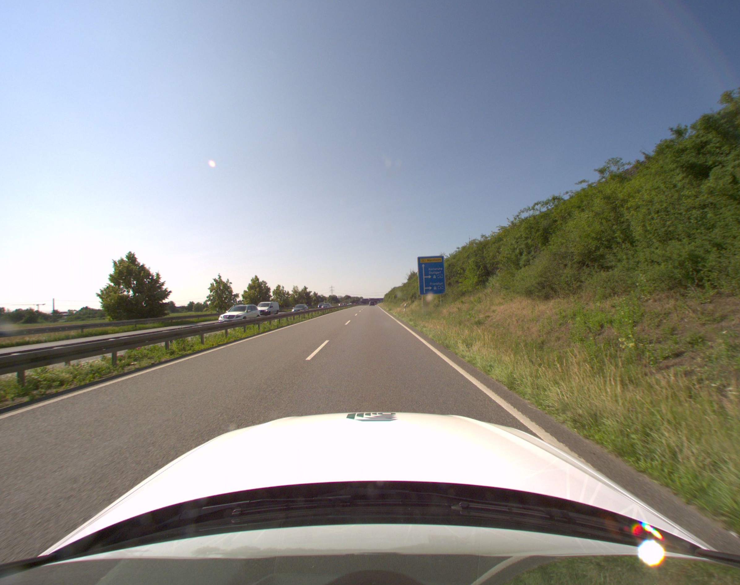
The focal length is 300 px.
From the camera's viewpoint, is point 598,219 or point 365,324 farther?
point 365,324

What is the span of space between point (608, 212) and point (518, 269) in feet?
21.5

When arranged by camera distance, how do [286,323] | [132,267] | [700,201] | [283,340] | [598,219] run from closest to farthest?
1. [700,201]
2. [598,219]
3. [283,340]
4. [286,323]
5. [132,267]

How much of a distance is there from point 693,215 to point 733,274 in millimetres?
1674

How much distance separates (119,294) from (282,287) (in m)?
46.3

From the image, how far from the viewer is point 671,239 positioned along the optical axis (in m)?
7.67

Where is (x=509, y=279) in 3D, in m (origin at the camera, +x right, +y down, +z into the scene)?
(7.30, -0.64, 15.83)

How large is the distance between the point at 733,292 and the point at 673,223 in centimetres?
239

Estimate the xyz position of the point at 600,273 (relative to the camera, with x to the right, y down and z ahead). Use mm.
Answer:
(7106, -584, 9367)

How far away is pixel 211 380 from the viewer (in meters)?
5.87

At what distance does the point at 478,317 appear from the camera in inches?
626

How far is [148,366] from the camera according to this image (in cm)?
731

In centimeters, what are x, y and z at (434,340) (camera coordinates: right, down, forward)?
(238, 175, 1106)

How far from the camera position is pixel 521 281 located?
1422 centimetres

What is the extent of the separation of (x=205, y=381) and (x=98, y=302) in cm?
2807

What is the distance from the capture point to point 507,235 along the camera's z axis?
21.2m

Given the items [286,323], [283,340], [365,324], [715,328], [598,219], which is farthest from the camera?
[286,323]

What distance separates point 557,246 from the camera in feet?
39.6

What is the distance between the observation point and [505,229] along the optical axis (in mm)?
20995

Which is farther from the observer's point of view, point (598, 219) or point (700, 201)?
point (598, 219)

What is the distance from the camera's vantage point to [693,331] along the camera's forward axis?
578 centimetres

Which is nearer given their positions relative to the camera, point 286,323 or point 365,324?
point 365,324

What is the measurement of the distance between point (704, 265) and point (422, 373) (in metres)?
6.45
